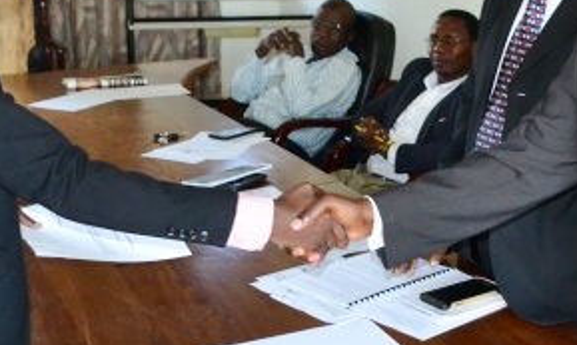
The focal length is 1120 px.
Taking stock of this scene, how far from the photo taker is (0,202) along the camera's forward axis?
178 cm

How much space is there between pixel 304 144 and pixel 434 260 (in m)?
2.76

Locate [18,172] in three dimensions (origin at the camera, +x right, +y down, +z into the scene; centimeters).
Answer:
(-41, 0, 175)

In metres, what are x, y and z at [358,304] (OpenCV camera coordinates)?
(0.13, 0.24, 2.04)

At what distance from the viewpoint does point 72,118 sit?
4.22m

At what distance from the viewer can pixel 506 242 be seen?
226 centimetres

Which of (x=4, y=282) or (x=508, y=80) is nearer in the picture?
(x=4, y=282)

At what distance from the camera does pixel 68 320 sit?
6.70 feet

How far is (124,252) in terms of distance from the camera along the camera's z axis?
95.5 inches

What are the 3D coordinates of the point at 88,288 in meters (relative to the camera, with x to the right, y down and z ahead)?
(-0.39, 0.22, 2.21)

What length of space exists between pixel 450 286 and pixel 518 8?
866 mm

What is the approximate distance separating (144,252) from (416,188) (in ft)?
2.23

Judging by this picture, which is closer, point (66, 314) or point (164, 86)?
point (66, 314)

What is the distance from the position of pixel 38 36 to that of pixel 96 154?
9.53 feet

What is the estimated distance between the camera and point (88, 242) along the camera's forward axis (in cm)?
251

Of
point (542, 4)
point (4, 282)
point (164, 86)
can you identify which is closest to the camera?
point (4, 282)

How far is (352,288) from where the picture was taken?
212 centimetres

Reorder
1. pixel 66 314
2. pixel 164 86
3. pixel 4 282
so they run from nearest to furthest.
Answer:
pixel 4 282, pixel 66 314, pixel 164 86

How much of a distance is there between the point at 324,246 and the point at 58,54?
14.3 feet

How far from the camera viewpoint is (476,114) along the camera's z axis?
2.70 metres

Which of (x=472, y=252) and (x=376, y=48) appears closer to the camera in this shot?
(x=472, y=252)

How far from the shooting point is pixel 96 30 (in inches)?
281

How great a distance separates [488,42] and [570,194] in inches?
19.5
